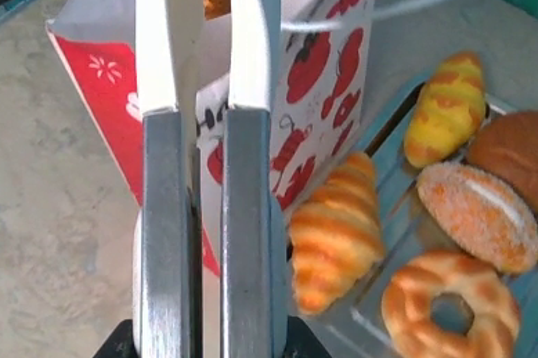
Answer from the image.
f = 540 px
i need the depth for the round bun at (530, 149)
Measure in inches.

It's 18.2 inches away.

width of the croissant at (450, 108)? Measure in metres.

About 0.061 metres, judging by the image.

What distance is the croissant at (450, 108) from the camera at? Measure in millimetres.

About 498 millimetres from the camera.

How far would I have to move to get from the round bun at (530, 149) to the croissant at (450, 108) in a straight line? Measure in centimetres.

roughly 7.5 centimetres

